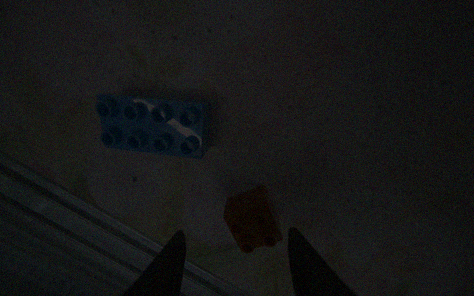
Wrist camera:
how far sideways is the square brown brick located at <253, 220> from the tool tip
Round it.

right by 1 centimetre

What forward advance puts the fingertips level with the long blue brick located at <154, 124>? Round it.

3 centimetres

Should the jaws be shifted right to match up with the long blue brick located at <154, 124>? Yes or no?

no

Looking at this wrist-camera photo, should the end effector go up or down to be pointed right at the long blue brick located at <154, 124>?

up

